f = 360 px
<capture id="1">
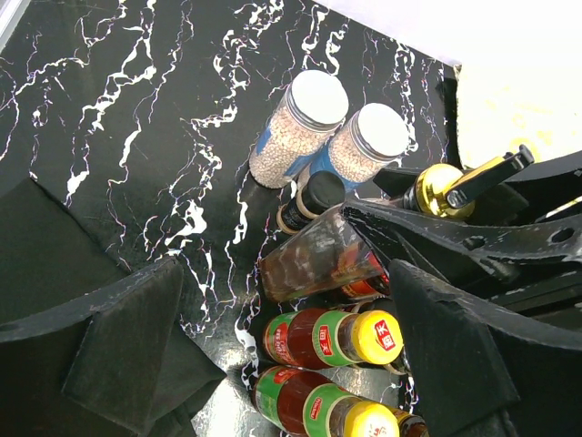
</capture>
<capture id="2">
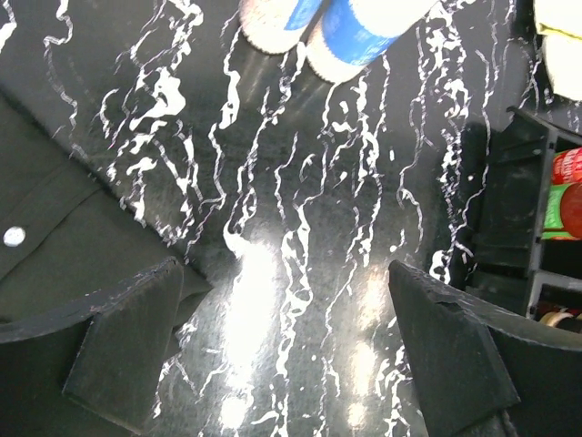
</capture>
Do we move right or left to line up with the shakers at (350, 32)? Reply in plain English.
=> My answer: right.
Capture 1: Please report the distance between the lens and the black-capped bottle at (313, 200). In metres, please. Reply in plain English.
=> Its depth is about 0.339m.
